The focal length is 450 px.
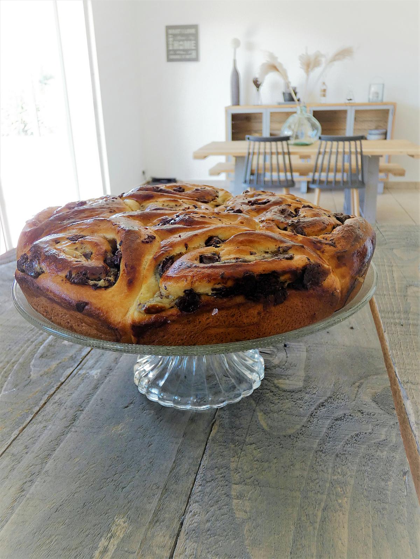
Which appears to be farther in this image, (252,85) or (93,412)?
(252,85)

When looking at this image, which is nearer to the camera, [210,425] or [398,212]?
[210,425]

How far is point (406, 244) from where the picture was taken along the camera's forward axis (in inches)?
44.3

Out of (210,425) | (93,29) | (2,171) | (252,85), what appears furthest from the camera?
(252,85)

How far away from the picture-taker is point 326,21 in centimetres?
479

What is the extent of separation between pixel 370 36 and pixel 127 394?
524 centimetres

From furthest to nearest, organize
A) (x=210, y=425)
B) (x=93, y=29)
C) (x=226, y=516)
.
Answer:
(x=93, y=29)
(x=210, y=425)
(x=226, y=516)

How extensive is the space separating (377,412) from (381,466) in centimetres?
11

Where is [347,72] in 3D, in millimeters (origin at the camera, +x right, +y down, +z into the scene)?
(1482, -2242, 4895)

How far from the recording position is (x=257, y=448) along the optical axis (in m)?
0.55

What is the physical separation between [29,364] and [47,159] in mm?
3430

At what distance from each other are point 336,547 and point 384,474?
0.11m

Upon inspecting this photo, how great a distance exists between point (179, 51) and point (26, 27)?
7.03ft

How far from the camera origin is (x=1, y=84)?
314 cm

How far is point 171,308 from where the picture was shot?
57 centimetres

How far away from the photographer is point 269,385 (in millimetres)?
691

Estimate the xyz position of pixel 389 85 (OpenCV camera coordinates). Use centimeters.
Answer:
(193, -210, 488)

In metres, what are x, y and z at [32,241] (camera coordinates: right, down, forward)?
(-0.30, -0.06, 0.75)

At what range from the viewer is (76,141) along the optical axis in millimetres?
4266

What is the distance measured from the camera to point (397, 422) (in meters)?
0.59

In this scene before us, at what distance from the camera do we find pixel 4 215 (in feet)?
10.2

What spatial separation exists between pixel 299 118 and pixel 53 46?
217cm
